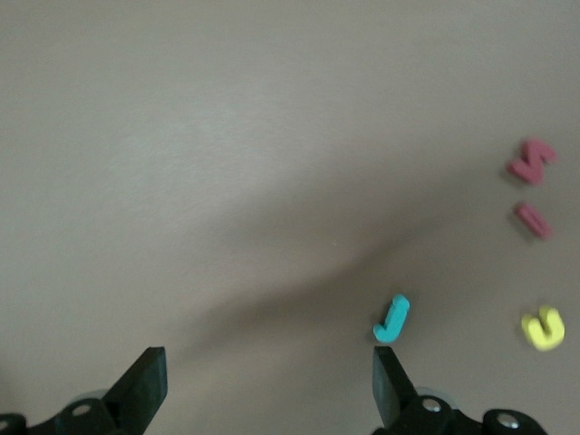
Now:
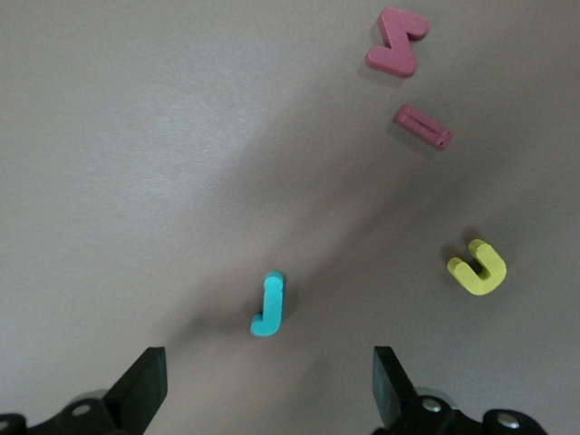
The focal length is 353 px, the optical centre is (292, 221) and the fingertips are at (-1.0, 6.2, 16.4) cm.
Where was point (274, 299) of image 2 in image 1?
[400, 316]
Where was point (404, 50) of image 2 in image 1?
[537, 167]
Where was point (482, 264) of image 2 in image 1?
[548, 323]
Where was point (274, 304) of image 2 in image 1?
[398, 320]
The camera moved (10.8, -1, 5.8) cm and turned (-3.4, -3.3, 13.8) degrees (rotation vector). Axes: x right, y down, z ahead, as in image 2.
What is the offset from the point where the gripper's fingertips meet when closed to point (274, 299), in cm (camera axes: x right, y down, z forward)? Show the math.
Match in image 1: (400, 316)
Lens distortion: small
Corrected for the turn = (400, 316) rotated by (3.4, 3.3, -13.8) degrees = (438, 265)
Parallax in x = 438 − 274 = 164 px
Pixels from centre = 438 − 292 = 146 px
Depth = (focal length × move right − pixels from centre × move ahead) ÷ parallax = (353 × 10.8 − 146 × 5.8) ÷ 164 = (3812.4 − 846.8) ÷ 164 = 2965.6 ÷ 164 = 18.1 cm
Right of the camera = (x − centre x) × depth ÷ focal length = (274 − 292) × 18.1 ÷ 353 = -0.9 cm
Down from the camera = (y − centre y) × depth ÷ focal length = (299 − 221) × 18.1 ÷ 353 = 4.0 cm
From the fingertips = (right, down, depth) − fingertips = (-0.9, 4.0, 18.1) − (-1.0, 6.2, 16.4) = (0.1, -2.2, 1.7) cm
Between the fingers? no
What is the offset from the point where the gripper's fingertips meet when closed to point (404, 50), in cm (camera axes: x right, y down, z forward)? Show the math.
Match in image 1: (537, 167)
Lens distortion: small
Corrected for the turn = (537, 167) rotated by (3.4, 3.3, -13.8) degrees = (548, 80)
Parallax in x = 548 − 404 = 144 px
Pixels from centre = 548 − 292 = 256 px
Depth = (focal length × move right − pixels from centre × move ahead) ÷ parallax = (353 × 10.8 − 256 × 5.8) ÷ 144 = (3812.4 − 1484.8) ÷ 144 = 2327.6 ÷ 144 = 16.2 cm
Right of the camera ≈ 5.2 cm
Down from the camera ≈ -8.0 cm
From the fingertips = (right, down, depth) − fingertips = (5.2, -8.0, 16.2) − (-1.0, 6.2, 16.4) = (6.2, -14.2, -0.2) cm
Between the fingers? no
